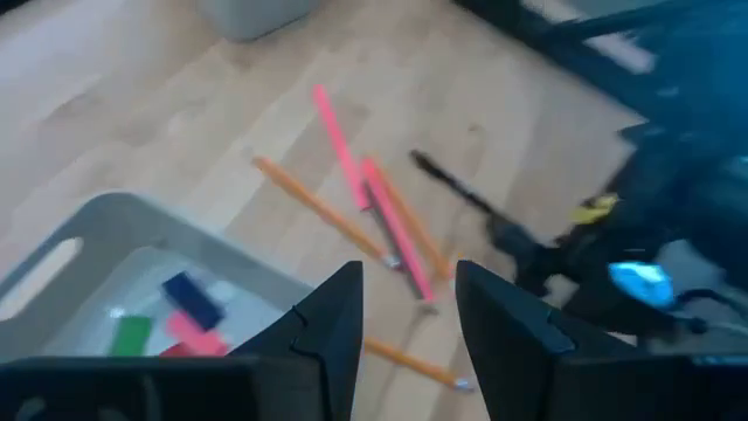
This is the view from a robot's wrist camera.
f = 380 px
(1) lateral/vertical alignment correction for the green eraser seen at (136,325)
(A) 18.9 cm left / 11.7 cm down
(B) 18.9 cm right / 11.7 cm up
(C) 18.9 cm left / 11.7 cm up
(D) 18.9 cm right / 11.7 cm down
Solution: A
(2) how far is the blue eraser seen at (185,294) off the gripper centerline, left or right?
(A) 16.3 cm left
(B) 16.3 cm right
Solution: A
(3) Give the horizontal offset in the image from the fingertips to the orange pencil seen at (271,170).
(A) 11.4 cm right
(B) 11.4 cm left
Solution: B
(4) The blue eraser seen at (185,294): still ahead of the fingertips after they advance 20 cm in the direction they face?
(A) No
(B) Yes
Solution: A
(5) How much up or down, in tool terms, separates the jaws' aim from the blue eraser seen at (185,294)?
(A) 10.6 cm up
(B) 10.6 cm down
Solution: B
